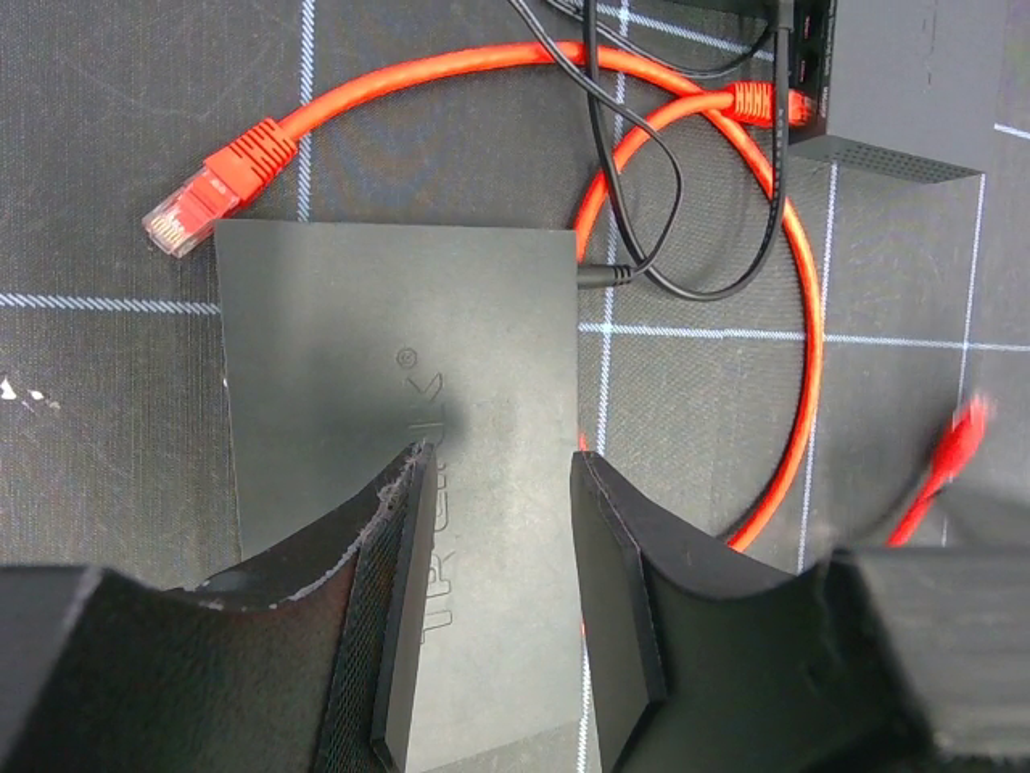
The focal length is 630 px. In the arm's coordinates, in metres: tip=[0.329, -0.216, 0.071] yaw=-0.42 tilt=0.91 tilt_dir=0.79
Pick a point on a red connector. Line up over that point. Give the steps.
Red connector: pixel (234, 176)
Where the gripper would land: (455, 449)
Error right in the image ≈ -0.057 m
Error up in the image ≈ 0.071 m
Image right, in the arm's axes = (cos(yaw), sin(yaw)) = (cos(-0.42), sin(-0.42)) = (0.913, -0.408)
Image up, in the arm's axes = (-sin(yaw), cos(yaw)) = (0.408, 0.913)
Move = error right · image right + error up · image up = -0.057 · (0.913, -0.408) + 0.071 · (0.408, 0.913) = (-0.023, 0.088) m
Target = tip + move = (0.329, -0.216) + (-0.023, 0.088) = (0.306, -0.128) m
Distance to move = √((-0.023)² + 0.088²) = 0.091 m
Lined up to begin with (within 0.02 m)? 0.091 ≥ 0.02, so no
